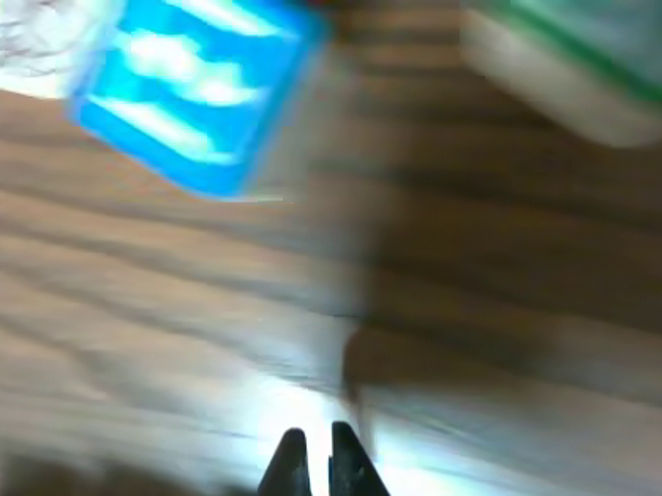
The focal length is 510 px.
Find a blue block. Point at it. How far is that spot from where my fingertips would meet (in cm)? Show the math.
Where the fingertips would meet: at (302, 470), depth ≈ 9.5 cm
Blue block: at (187, 89), depth ≈ 7.7 cm
Ahead = object depth - fingertip depth = 7.7 - 9.5 = -1.8 cm
Right of the fingertips ≈ -1.7 cm
Down from the fingertips ≈ -6.4 cm
Total distance = √(ahead² + right² + down²) = √((-1.8)² + (-1.7)² + (-6.4)²) = 6.9 cm
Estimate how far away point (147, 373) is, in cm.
12.5
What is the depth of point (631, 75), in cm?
6.2
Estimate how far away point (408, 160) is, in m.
0.100
